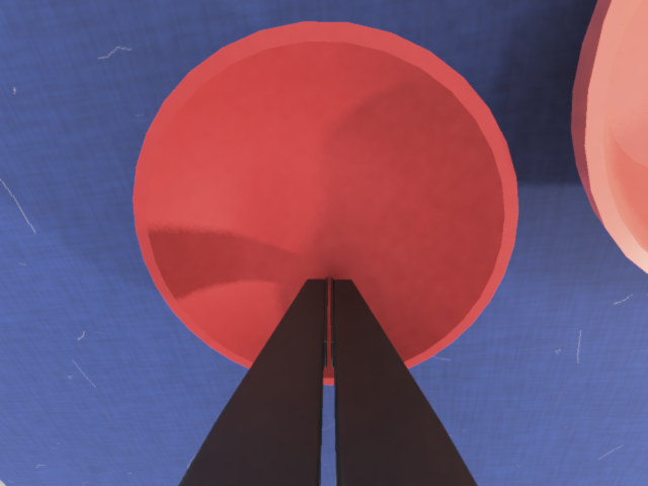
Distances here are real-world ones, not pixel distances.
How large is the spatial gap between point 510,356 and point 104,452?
214 millimetres

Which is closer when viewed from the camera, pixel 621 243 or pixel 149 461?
pixel 621 243

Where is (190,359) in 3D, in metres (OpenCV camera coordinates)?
(-0.059, 0.052, 0.118)

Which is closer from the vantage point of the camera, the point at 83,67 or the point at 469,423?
the point at 83,67

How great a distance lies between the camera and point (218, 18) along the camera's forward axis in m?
0.070

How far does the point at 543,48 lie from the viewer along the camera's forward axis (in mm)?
69

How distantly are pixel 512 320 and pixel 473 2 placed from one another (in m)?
0.103

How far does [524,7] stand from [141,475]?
26.5 centimetres

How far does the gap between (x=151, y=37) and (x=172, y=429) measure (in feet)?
0.553

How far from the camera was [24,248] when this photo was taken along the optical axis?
3.91 inches

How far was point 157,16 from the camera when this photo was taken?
0.070 metres

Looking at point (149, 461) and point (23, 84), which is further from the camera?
point (149, 461)

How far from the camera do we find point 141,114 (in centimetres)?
8.0

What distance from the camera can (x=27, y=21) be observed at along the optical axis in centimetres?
7.2

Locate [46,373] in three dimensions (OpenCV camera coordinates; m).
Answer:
(-0.131, 0.061, 0.125)

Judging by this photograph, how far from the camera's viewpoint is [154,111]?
7.9 cm

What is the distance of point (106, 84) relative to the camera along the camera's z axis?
0.077 metres

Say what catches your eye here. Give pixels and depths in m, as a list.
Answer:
- bowl (325, 188): 0.082 m
